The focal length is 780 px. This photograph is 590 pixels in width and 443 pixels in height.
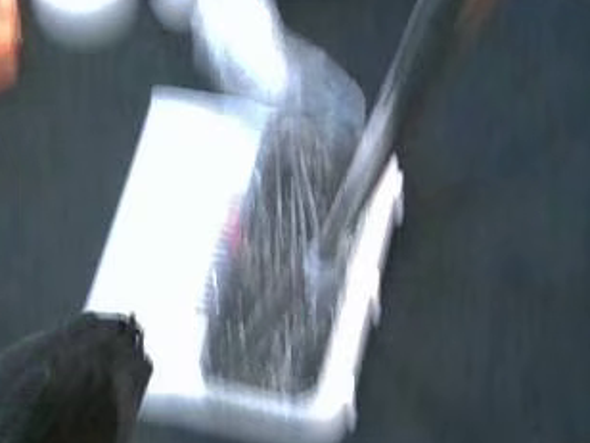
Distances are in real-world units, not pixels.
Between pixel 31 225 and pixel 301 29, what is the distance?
1.057ft

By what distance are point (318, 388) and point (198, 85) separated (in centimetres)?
31.8

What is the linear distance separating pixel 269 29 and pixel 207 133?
0.112 m

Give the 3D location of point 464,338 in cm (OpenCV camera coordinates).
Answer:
(15.8, 10.9, 72.0)

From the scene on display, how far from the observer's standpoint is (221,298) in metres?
0.645

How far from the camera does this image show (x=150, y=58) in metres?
0.770

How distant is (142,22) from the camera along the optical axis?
780 millimetres

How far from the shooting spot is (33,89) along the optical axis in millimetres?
757

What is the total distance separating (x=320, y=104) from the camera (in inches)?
28.82

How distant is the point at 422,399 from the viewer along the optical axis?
70.4cm

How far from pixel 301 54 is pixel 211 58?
0.283ft

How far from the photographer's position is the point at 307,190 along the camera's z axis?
0.669 metres

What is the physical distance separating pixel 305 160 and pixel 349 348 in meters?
0.166

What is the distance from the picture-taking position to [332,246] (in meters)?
0.649

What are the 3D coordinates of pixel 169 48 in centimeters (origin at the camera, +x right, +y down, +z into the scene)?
(-12.2, -16.8, 77.5)

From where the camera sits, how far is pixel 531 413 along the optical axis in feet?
2.321

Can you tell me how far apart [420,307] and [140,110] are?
1.069ft

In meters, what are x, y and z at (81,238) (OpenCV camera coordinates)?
(-0.197, 0.017, 0.723)
